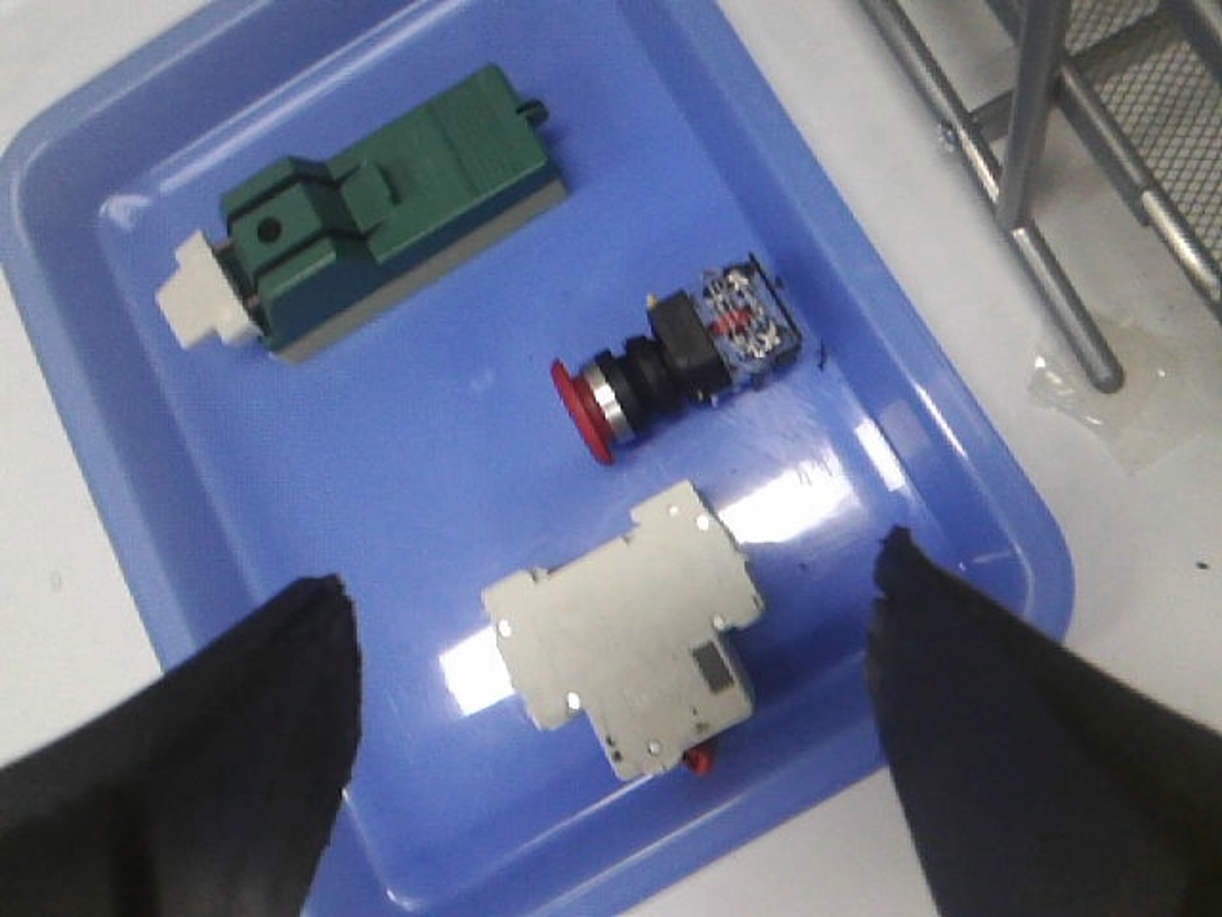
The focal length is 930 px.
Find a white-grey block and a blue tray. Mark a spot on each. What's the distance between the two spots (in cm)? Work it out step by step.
White-grey block: pixel (621, 652), depth ≈ 27.2 cm
Blue tray: pixel (115, 268), depth ≈ 36.4 cm
Gap in the image plane ≈ 23.1 cm
Depth gap = 36.4 - 27.2 = 9.2 cm
Straight-line distance = √(gap in the image plane² + depth gap²) = √(23.1² + 9.2²) = 24.9 cm
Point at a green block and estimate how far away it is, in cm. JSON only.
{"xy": [384, 201], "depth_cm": 31.4}
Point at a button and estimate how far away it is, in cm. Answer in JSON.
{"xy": [678, 365], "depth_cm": 29.0}
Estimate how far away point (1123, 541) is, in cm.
28.8
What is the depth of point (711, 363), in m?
0.288
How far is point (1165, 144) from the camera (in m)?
0.302
